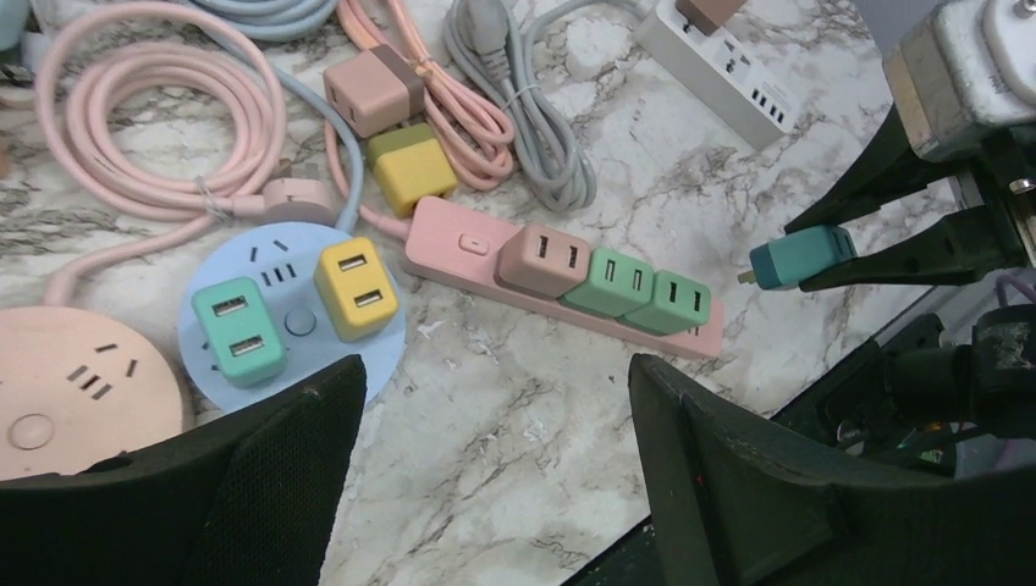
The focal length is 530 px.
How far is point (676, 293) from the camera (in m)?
0.31
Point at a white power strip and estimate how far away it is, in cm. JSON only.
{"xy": [710, 64], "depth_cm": 43.4}
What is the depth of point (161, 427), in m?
0.23
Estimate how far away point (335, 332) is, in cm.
27.3
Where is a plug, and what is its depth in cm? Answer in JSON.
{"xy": [227, 304], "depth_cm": 21.8}
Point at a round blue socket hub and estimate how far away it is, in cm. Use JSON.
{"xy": [271, 255], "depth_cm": 27.0}
